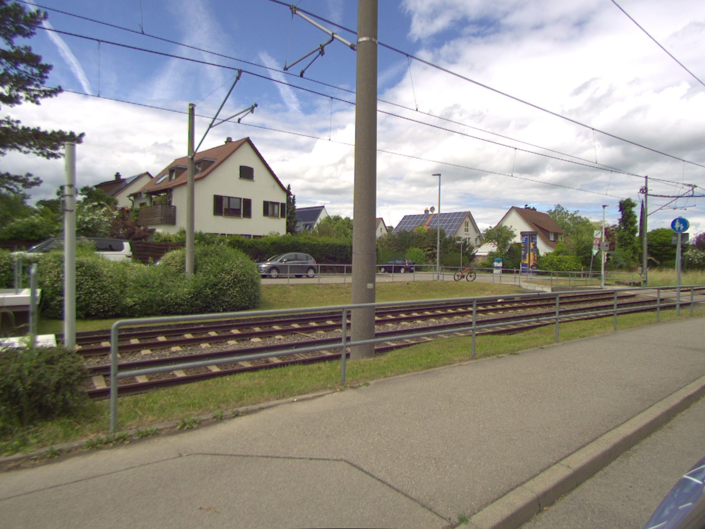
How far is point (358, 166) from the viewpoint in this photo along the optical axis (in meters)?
6.93

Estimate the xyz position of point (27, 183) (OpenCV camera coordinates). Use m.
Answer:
(-29.79, -7.18, 39.60)

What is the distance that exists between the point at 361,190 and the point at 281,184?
30.3m

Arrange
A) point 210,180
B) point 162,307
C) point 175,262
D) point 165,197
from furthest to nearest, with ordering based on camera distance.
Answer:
1. point 210,180
2. point 165,197
3. point 175,262
4. point 162,307

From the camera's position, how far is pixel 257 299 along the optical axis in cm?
1663

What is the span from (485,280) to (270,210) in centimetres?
1807

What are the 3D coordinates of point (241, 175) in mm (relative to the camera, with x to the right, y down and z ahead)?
(-8575, -6635, 33524)

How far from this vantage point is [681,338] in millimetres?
8083

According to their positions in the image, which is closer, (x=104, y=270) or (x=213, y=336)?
(x=213, y=336)

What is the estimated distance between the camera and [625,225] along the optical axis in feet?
172

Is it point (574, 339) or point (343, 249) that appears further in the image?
point (343, 249)

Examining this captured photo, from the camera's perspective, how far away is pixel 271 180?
35569 mm

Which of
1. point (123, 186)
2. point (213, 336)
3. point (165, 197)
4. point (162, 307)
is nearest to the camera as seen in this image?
point (213, 336)

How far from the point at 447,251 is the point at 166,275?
33073mm

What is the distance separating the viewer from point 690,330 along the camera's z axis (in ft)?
29.7

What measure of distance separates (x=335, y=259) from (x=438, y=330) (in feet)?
64.1

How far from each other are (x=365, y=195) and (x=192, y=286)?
9888 millimetres

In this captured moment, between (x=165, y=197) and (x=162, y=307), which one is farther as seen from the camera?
(x=165, y=197)

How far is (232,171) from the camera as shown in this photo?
108ft

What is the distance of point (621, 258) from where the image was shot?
47347mm

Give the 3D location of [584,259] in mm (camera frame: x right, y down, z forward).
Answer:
(23140, -508, 43978)

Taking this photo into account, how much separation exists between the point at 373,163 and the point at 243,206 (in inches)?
1114

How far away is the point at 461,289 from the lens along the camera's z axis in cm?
2412
